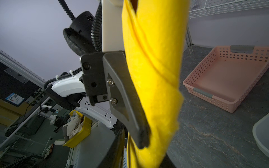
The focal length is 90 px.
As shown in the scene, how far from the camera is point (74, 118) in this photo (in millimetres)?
761

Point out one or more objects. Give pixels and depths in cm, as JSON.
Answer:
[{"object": "pink basket", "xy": [218, 75], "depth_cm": 49.4}]

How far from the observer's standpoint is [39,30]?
0.51 meters

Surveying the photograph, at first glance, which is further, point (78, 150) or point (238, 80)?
point (78, 150)

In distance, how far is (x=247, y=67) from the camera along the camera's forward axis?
44.0 cm

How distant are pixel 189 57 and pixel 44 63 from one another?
97.4 centimetres

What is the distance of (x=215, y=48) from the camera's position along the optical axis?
0.52 meters

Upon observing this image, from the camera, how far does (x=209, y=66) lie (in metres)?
0.54

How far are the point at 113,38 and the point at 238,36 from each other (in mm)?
718

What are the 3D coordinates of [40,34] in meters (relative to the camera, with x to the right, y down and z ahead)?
(-0.523, -0.239, 0.515)

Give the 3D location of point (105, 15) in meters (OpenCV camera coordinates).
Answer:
(-0.030, -0.059, 0.090)

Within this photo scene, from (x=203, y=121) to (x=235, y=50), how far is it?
0.37 m

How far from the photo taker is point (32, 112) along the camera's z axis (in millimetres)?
634

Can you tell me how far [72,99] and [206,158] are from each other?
532 millimetres

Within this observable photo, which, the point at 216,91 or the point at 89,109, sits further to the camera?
the point at 216,91

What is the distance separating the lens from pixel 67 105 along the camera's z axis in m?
0.36

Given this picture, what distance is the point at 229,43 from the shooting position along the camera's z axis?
0.56 meters
